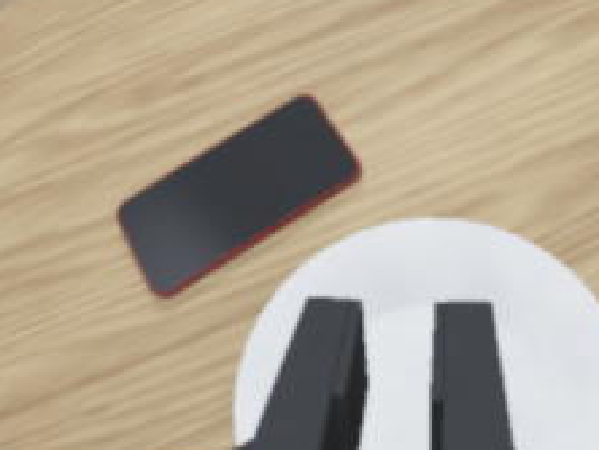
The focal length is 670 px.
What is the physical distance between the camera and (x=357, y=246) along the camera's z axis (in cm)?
36.8

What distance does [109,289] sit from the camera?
16.07 inches

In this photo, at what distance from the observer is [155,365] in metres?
0.386

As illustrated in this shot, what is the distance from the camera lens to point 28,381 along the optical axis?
39.7 centimetres

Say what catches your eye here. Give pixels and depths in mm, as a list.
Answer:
- plate [540,362]: 340 mm
- phone [236,195]: 405 mm

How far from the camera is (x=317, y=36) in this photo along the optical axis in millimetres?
447

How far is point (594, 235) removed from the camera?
363mm

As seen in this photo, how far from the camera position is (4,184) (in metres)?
0.451

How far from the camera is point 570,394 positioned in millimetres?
327
